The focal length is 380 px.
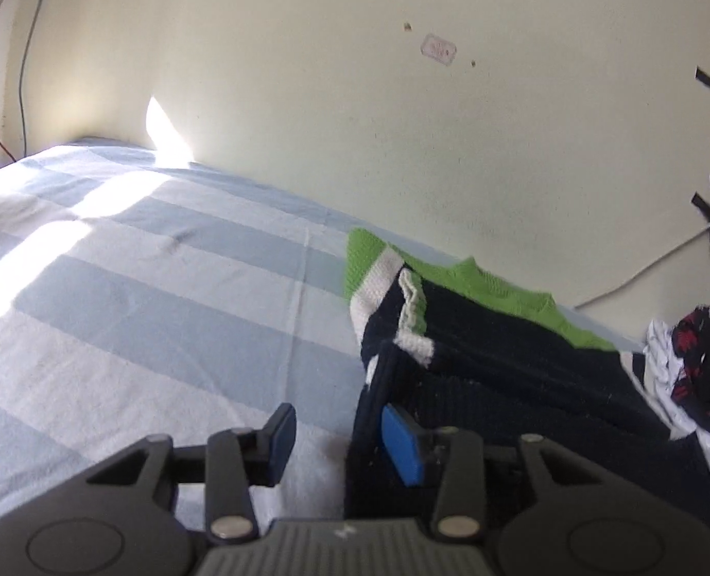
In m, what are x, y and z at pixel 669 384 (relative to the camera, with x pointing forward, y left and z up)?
(0.368, -0.417, -0.114)

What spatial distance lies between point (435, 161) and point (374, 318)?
24.4cm

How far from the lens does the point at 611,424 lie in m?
0.26

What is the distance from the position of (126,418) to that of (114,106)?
0.41 metres

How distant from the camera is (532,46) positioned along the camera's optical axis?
1.059ft

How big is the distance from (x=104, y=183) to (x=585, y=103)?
20.52 inches

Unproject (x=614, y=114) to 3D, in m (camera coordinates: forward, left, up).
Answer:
(0.349, -0.310, 0.217)

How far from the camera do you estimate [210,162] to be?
1.372 ft

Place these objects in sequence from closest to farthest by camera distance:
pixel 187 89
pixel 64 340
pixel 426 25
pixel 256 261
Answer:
pixel 64 340 → pixel 256 261 → pixel 426 25 → pixel 187 89

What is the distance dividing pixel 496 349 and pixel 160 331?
0.23m

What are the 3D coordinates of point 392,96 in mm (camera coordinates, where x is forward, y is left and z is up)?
(371, -41, 205)

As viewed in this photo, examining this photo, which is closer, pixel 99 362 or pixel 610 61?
pixel 99 362

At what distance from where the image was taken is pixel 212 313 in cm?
22.6

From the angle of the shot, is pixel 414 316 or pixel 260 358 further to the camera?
pixel 414 316

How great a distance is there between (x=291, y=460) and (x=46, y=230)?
25.1 centimetres

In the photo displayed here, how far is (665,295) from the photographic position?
0.47 metres

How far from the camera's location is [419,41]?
13.20 inches

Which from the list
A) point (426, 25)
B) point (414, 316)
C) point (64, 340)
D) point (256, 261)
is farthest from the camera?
point (426, 25)

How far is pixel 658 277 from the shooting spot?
461 millimetres

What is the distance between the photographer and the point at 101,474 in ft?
0.21

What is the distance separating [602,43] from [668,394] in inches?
17.24

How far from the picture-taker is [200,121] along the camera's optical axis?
0.39m

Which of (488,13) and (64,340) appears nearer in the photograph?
(64,340)
